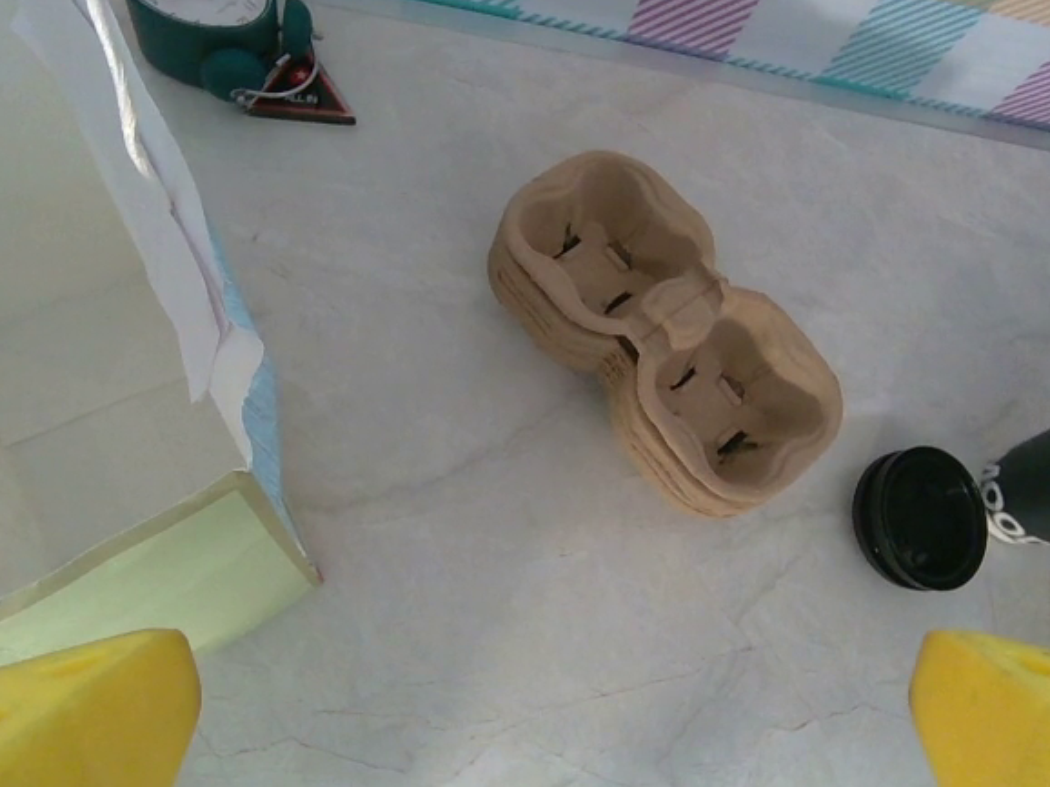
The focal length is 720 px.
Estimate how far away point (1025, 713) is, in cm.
7.3
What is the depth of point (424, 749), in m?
0.37
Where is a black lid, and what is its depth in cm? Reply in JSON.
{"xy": [920, 520], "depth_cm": 46.1}
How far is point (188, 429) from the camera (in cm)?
39.0
